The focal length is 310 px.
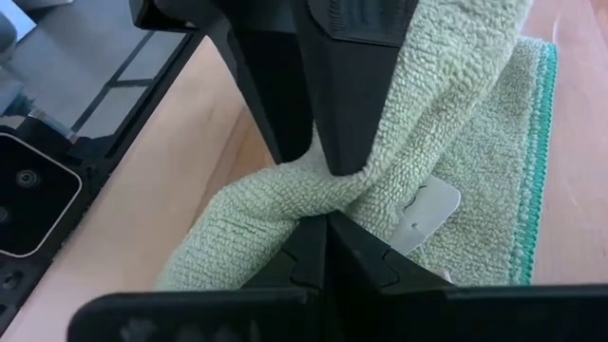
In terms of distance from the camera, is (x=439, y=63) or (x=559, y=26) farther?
(x=559, y=26)

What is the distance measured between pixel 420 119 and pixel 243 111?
8.9 centimetres

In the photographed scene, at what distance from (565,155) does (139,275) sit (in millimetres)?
162

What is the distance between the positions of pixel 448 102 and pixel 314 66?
0.05 metres

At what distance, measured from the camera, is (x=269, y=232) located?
9.4 cm

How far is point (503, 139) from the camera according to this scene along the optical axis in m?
0.11

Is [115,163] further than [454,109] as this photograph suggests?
Yes

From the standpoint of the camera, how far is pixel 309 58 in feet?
0.25

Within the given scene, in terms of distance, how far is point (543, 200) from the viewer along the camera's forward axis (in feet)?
0.32

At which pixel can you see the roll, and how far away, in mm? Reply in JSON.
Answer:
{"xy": [284, 194], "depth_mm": 94}

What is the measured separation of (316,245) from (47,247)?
0.14 m

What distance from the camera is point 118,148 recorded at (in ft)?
0.55

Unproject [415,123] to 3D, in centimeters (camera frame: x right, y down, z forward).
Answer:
(3.6, -1.5, 9.9)

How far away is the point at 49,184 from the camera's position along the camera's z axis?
5.48 inches

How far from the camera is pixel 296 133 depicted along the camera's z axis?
100 millimetres

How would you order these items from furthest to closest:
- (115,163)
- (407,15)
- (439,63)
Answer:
(115,163)
(439,63)
(407,15)

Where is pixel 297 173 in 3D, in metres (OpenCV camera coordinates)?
(-0.002, 0.001, 0.096)

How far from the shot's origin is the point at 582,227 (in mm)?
91
